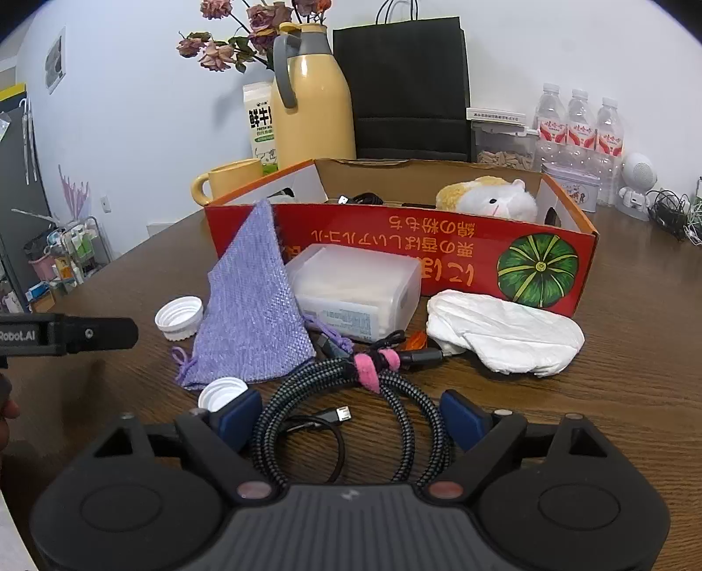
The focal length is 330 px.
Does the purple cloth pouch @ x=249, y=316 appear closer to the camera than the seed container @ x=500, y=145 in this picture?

Yes

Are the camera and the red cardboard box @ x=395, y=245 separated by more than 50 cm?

No

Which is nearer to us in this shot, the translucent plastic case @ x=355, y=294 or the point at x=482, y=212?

The translucent plastic case @ x=355, y=294

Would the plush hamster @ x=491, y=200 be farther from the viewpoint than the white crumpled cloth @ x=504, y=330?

Yes

